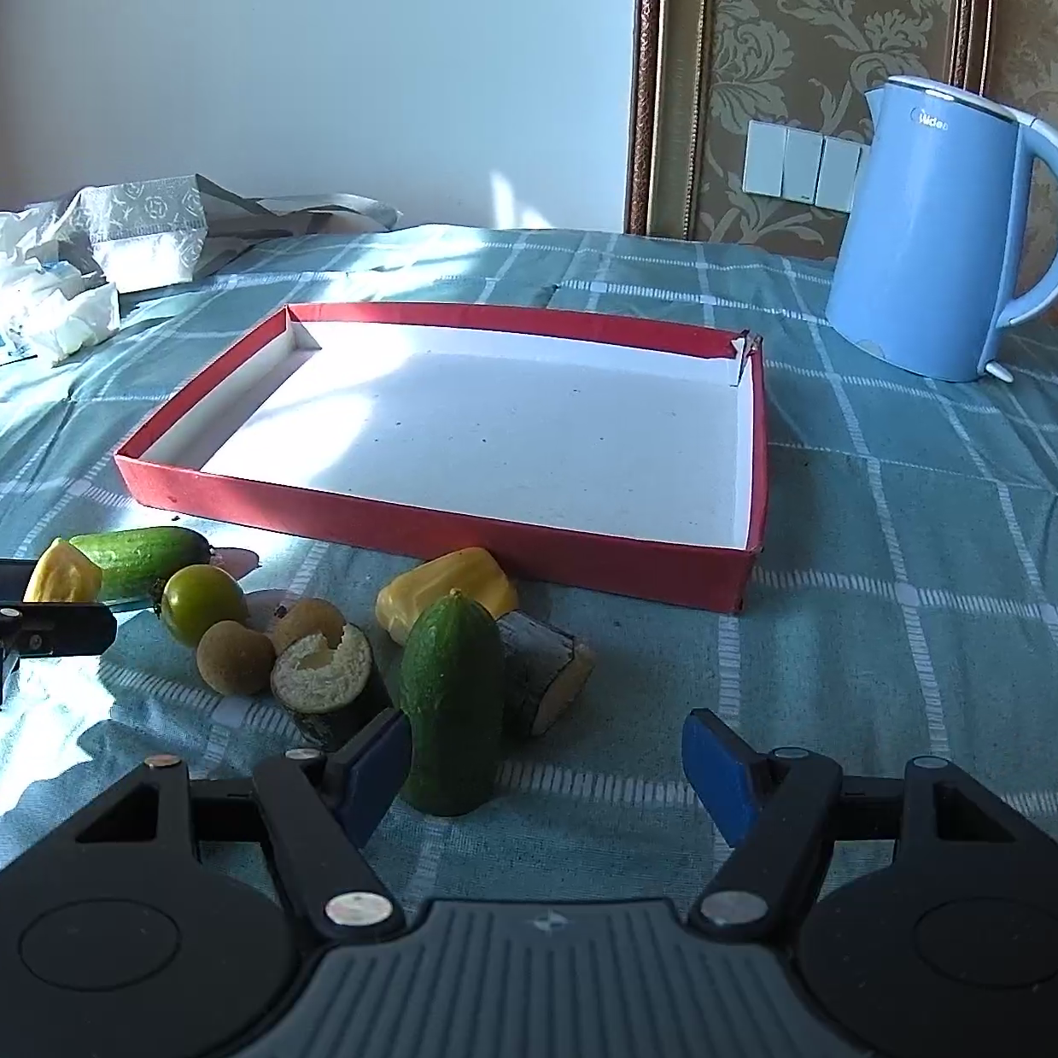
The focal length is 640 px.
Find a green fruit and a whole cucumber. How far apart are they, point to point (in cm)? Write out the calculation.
Green fruit: pixel (451, 661), depth ≈ 16.6 cm
Whole cucumber: pixel (137, 560), depth ≈ 23.3 cm
Offset in the image plane ≈ 15.2 cm
Depth offset = 23.3 - 16.6 = 6.7 cm
Straight-line distance = √(offset in the image plane² + depth offset²) = √(15.2² + 6.7²) = 16.6 cm
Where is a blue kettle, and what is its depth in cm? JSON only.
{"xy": [930, 252], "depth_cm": 36.7}
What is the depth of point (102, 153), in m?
0.671
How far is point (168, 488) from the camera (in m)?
0.277
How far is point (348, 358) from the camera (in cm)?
39.6
